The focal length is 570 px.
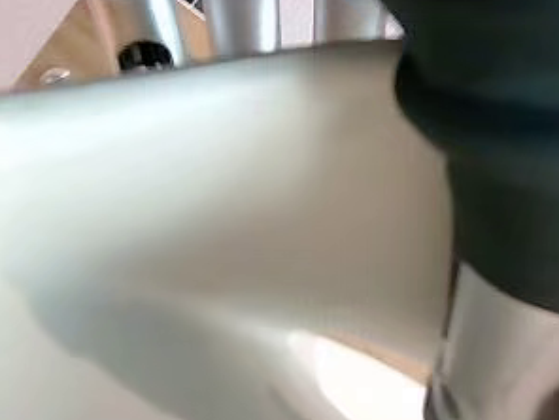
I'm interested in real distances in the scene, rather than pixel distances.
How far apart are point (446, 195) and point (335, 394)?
44 mm

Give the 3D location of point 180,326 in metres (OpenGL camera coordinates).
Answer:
(-0.015, -0.018, -0.087)

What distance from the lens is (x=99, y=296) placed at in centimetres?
8.7

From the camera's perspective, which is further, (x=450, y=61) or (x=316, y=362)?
(x=316, y=362)

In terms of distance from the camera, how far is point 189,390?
0.09 m

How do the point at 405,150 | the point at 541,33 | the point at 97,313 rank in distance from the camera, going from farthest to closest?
1. the point at 97,313
2. the point at 405,150
3. the point at 541,33

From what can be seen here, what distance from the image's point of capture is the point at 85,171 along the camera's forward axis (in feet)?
0.25

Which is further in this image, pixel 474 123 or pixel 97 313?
pixel 97 313

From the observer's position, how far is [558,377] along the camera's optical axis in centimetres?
6.3

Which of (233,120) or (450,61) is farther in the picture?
(233,120)

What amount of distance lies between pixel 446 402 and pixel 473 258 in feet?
0.07

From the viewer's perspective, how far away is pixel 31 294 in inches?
3.39

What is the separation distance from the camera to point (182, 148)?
72 mm

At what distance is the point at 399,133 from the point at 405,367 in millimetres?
47

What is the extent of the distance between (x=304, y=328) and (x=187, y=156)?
0.111 ft

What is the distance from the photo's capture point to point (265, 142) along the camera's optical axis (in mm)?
70

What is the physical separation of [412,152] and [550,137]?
0.068ft

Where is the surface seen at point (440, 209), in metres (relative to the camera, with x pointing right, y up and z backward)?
(0.019, 0.000, -0.068)

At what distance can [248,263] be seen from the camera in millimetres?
81

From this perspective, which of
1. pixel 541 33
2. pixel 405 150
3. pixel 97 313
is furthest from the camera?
pixel 97 313

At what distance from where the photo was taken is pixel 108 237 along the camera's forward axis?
0.08m

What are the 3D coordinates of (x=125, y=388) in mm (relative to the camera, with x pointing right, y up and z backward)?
(-23, -27, -83)
